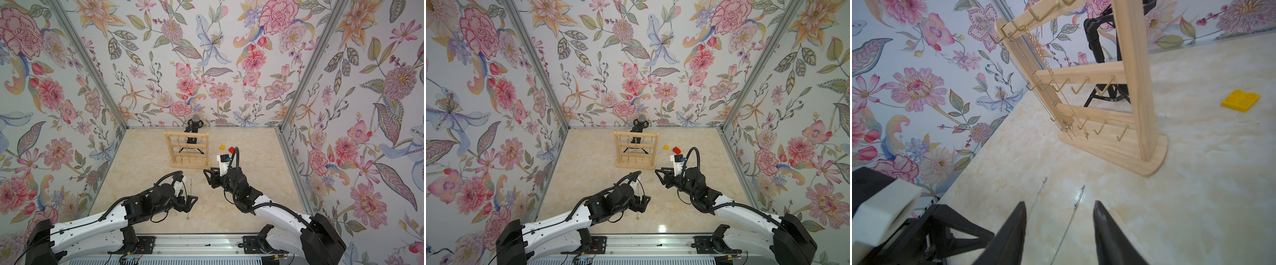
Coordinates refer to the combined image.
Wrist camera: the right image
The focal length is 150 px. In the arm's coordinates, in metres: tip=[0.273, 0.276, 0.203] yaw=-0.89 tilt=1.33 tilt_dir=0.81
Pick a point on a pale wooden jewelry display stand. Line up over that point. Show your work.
Pale wooden jewelry display stand: at (1134, 91)
Going straight down, the gripper lands at: (1127, 261)
Error right in the picture ≈ 0.083 m
Error up in the picture ≈ 0.118 m
Picture right, in the arm's axes = (cos(yaw), sin(yaw)) = (cos(-0.89), sin(-0.89)) = (0.629, -0.777)
Picture up, in the arm's axes = (-sin(yaw), cos(yaw)) = (0.777, 0.629)
Move = error right × picture right + error up × picture up = 0.083 × (0.629, -0.777) + 0.118 × (0.777, 0.629) = (0.144, 0.010) m
Goal = tip + move = (0.273, 0.276) + (0.144, 0.010) = (0.417, 0.286) m
Length of the move = √(0.144² + 0.010²) = 0.144 m
Lined up before moving (within 0.02 m)? 0.144 ≥ 0.02, so no
